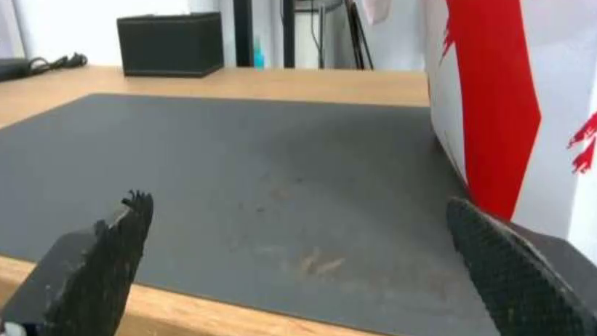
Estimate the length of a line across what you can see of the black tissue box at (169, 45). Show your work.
Physical size ≈ 22.8 cm
Opposite edges: (121, 48), (222, 43)
Size in the image = sqrt((222 - 121)^2 + (48 - 43)^2) = 101 px
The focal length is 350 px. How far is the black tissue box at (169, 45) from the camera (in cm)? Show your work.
Depth = focal length * physical size / size in the image = 350 * 22.8 / 101 = 79.0 cm
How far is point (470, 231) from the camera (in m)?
0.112
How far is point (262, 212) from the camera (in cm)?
31.8
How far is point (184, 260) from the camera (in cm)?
27.0
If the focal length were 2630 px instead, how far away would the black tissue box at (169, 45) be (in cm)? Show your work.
Depth = focal length * physical size / size in the image = 2630 * 22.8 / 101 = 593.7 cm
